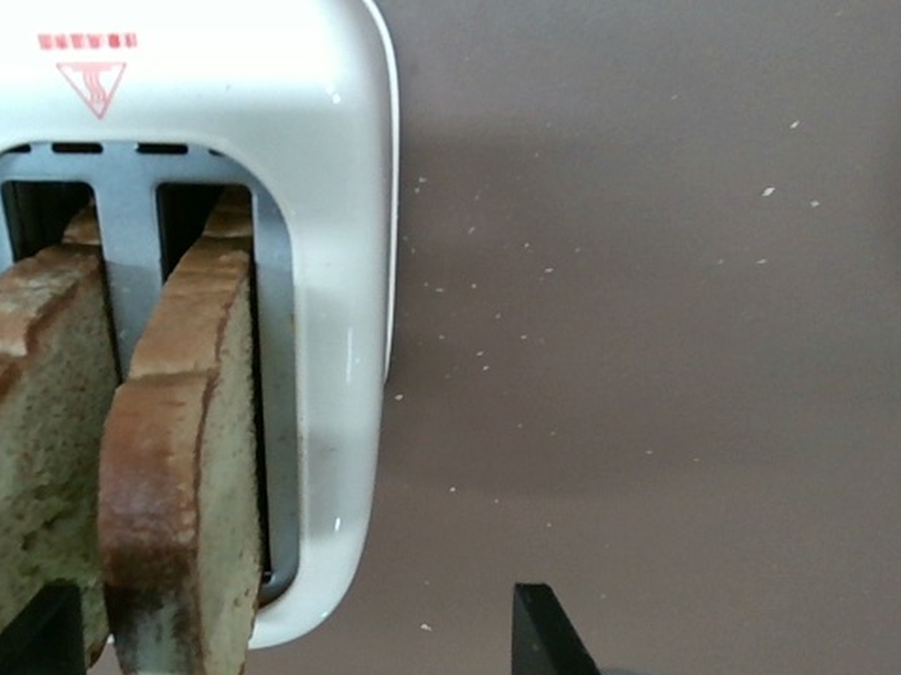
How far must the end effector travel sideways and vertically to aim directly at the slice at [179, 518]?
A. right: 2.1 cm / down: 2.8 cm
B. left: 2.1 cm / up: 2.8 cm
C. right: 2.1 cm / up: 2.8 cm
D. left: 2.1 cm / down: 2.8 cm

B

